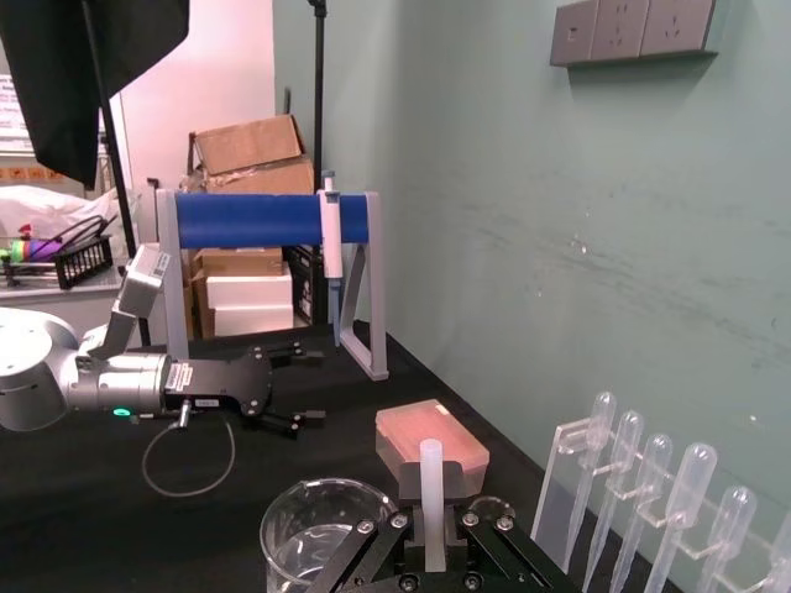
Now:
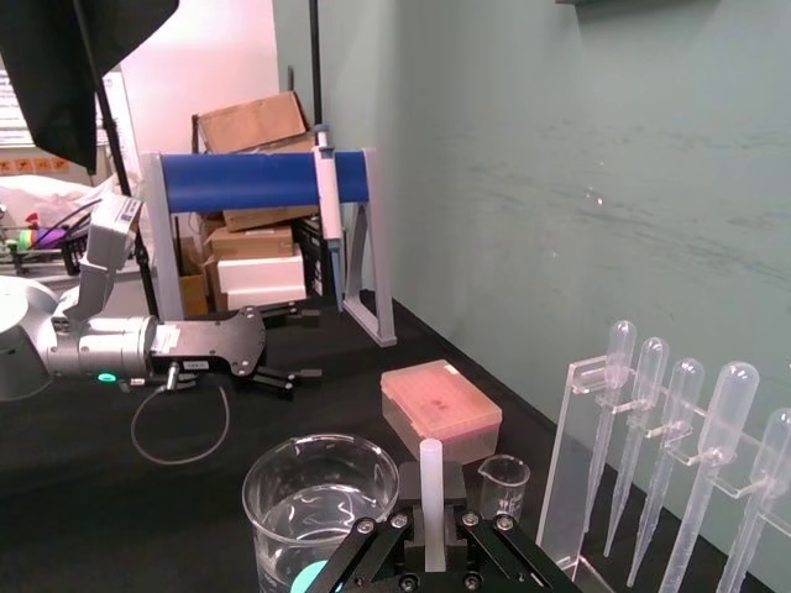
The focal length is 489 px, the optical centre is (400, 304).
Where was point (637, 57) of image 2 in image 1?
[622, 122]
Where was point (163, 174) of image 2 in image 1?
[177, 213]
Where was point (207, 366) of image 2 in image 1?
[217, 404]
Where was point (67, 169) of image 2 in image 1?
[61, 180]
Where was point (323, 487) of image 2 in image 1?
[330, 526]
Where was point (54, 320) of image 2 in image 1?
[78, 359]
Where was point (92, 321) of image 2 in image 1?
[111, 359]
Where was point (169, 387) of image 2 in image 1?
[182, 424]
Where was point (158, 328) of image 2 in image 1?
[172, 366]
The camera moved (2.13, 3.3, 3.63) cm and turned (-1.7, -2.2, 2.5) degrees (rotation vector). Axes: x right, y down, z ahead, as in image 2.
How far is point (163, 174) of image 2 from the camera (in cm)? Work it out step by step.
Same point in image 1: (177, 213)
Lens distortion: small
With the camera's turn undone = (177, 213) rotated by (1.7, 2.2, -2.5) degrees = (194, 209)
Shift in y = 209 - 174 = 35 px
Pixels from centre = 209 - 304 = -95 px
Depth = (focal length * move down - pixels from centre * move ahead) / shift = (489 * 3.3 - (-95) * 3.63) / 35 = (1613.7 - (-344.85)) / 35 = 1958.55 / 35 = 56.0 cm
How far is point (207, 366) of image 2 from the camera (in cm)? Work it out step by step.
Same point in image 1: (217, 404)
Lens distortion: small
With the camera's turn undone = (217, 404) rotated by (1.7, 2.2, -2.5) degrees = (243, 395)
Shift in x = 243 - 207 = 36 px
Pixels from centre = 243 - 400 = -157 px
Depth = (focal length * move right - pixels from centre * move ahead) / shift = (489 * 2.13 - (-157) * 3.63) / 36 = (1041.57 - (-569.91)) / 36 = 1611.48 / 36 = 44.8 cm
